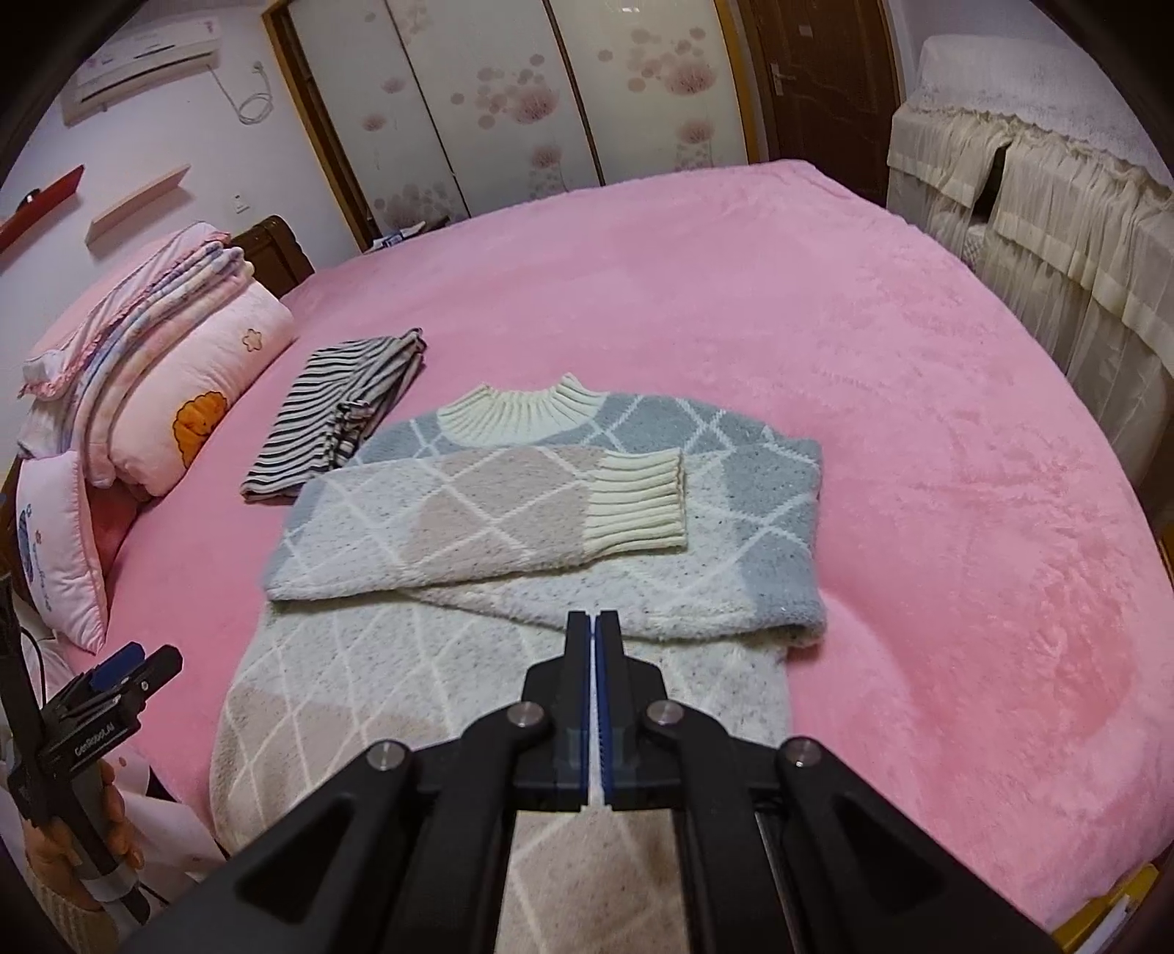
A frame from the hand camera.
### In the wrist camera's frame, what's the left/right, up/down and forward/back translation from the cream ribbed cuff located at (637, 492) to the striped garment located at (352, 382)? In inches, please. Count right and up and forward as positive. Answer in JSON.
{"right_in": -13.7, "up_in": 6.1, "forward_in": 8.5}

### Is the cream ribbed cuff skinnier than 6in? Answer in JSON.
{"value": true}

